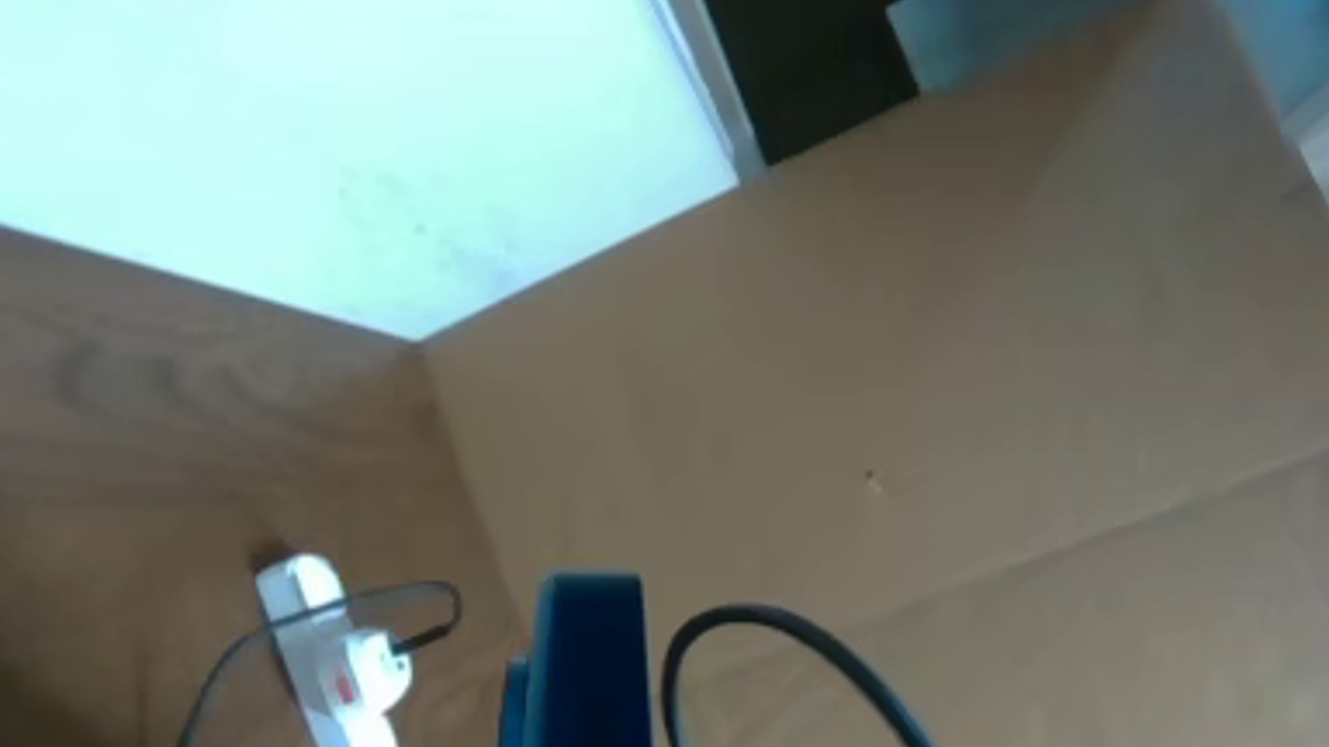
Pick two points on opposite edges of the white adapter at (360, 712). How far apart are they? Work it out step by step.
Actual size ≈ 5.9 cm
Edge pixels: (313, 732), (403, 696)
Size in pixels = √((403 − 313)² + (732 − 696)²) = 97 px
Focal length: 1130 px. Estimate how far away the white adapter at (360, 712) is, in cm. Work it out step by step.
Depth = focal length × actual size ÷ size in pixels = 1130 × 5.9 ÷ 97 = 68.7 cm
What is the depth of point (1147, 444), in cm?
91.2
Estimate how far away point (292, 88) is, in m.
0.583
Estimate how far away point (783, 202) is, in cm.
101.1
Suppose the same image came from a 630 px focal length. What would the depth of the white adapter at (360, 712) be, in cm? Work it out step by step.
Depth = focal length × actual size ÷ size in pixels = 630 × 5.9 ÷ 97 = 38.3 cm
